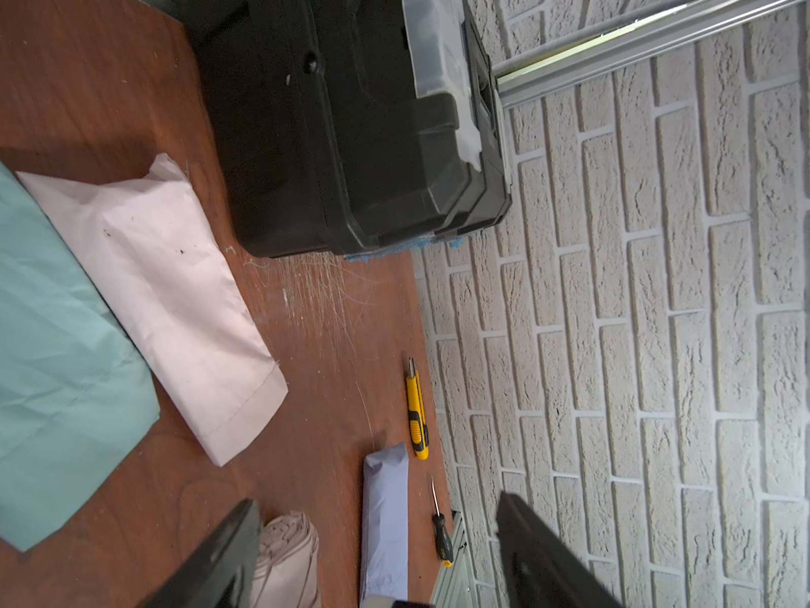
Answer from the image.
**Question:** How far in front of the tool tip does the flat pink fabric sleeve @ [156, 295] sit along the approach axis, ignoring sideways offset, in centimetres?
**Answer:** about 12.1 centimetres

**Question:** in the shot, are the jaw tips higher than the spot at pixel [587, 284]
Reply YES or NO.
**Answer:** NO

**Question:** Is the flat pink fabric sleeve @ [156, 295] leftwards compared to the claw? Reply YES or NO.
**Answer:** YES

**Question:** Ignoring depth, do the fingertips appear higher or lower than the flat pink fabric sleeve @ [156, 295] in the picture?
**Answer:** lower

